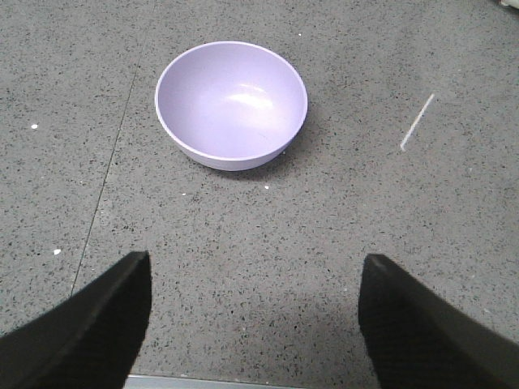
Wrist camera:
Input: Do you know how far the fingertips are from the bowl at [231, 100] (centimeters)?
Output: 30.3 cm
